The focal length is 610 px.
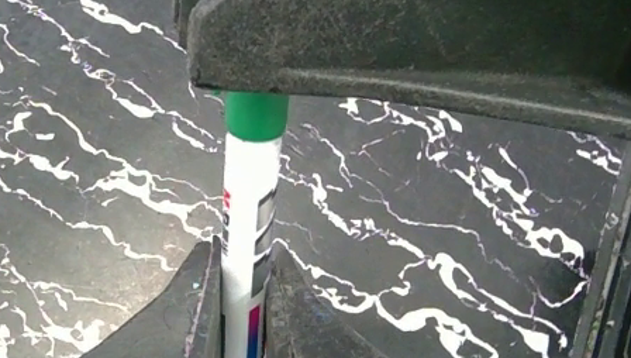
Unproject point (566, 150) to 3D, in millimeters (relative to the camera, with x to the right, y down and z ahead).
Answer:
(196, -23, 500)

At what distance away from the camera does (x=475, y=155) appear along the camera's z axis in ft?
1.553

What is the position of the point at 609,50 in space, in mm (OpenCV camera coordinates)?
(48, -21, 106)

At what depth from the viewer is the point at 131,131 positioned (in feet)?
1.329

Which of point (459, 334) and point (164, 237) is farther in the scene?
point (459, 334)

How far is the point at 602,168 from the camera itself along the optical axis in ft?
1.643

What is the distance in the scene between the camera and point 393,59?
94 mm

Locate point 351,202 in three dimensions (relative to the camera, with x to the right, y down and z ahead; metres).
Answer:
(0.024, 0.016, 0.427)

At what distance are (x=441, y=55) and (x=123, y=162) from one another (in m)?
0.331

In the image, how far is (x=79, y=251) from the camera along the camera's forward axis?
360 millimetres

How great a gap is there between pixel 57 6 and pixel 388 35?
0.409m

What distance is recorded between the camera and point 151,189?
39.1 cm

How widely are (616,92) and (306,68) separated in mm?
54

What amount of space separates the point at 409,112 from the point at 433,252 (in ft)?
0.369

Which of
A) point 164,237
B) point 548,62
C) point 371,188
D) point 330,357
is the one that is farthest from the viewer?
point 371,188

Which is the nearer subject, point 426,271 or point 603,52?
point 603,52

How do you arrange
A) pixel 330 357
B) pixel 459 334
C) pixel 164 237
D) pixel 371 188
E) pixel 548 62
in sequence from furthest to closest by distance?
pixel 371 188 > pixel 459 334 > pixel 164 237 > pixel 548 62 > pixel 330 357

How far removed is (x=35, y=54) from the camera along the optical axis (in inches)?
16.15

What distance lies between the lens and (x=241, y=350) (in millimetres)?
125

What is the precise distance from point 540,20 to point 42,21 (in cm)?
40.9

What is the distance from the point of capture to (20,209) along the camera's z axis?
1.186 feet

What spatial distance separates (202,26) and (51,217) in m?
0.322

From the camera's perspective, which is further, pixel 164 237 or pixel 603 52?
pixel 164 237
